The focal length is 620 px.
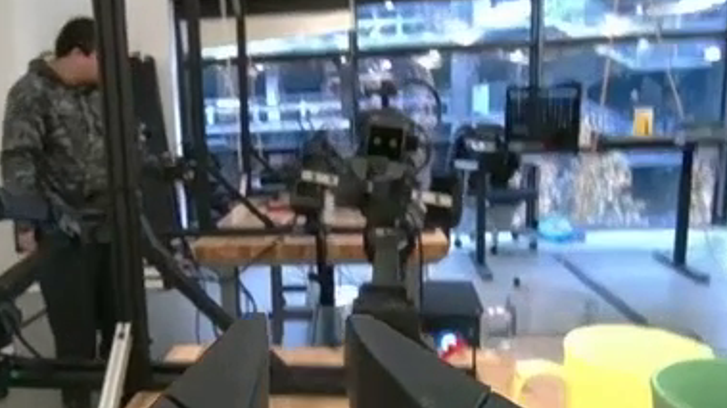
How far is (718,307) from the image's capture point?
3.795 metres

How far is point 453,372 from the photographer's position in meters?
0.085

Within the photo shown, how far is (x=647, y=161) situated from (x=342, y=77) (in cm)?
221.7

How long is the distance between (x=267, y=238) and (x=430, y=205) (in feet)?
4.081

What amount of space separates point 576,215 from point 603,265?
40.3 cm

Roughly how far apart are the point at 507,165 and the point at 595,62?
3.090 ft

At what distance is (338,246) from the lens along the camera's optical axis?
178.3 centimetres

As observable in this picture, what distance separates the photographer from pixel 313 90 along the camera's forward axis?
4.715 metres

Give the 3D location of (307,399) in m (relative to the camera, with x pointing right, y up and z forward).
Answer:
(-0.079, -0.274, 0.864)

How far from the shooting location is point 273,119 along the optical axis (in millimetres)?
4731

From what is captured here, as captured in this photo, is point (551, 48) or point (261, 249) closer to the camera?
point (261, 249)

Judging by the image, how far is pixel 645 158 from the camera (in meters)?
4.735

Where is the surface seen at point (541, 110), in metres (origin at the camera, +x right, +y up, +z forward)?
(1.142, 0.611, 4.366)

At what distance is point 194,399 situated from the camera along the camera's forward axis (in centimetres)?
6.9

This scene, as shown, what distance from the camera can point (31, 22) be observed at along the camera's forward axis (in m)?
3.535

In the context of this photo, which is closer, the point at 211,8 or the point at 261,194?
the point at 261,194

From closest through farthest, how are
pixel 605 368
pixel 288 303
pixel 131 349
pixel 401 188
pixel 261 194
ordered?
pixel 605 368 < pixel 401 188 < pixel 131 349 < pixel 261 194 < pixel 288 303

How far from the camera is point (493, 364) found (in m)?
0.621

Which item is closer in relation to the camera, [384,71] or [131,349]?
[131,349]

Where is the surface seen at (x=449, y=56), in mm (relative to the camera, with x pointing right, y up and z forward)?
(586, 1043, 4634)

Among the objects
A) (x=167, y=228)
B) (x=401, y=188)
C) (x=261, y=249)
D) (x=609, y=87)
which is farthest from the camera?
(x=609, y=87)

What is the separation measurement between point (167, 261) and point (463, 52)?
4056 millimetres
